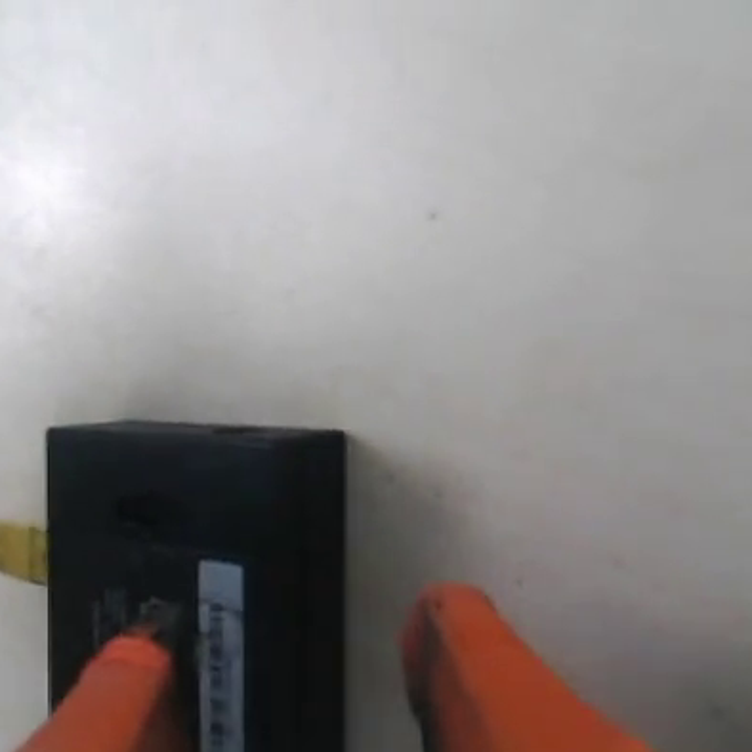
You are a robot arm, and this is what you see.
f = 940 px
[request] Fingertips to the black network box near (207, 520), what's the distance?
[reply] roughly 1.8 inches
